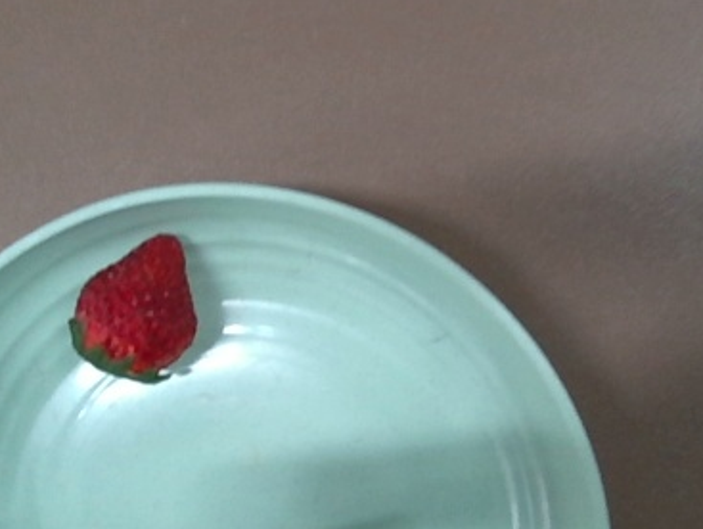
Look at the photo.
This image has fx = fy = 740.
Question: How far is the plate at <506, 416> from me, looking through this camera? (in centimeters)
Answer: 19.2

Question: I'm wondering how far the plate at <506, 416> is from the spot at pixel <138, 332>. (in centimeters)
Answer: 9.7

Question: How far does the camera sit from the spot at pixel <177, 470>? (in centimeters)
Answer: 21.1

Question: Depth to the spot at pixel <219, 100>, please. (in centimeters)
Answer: 21.3

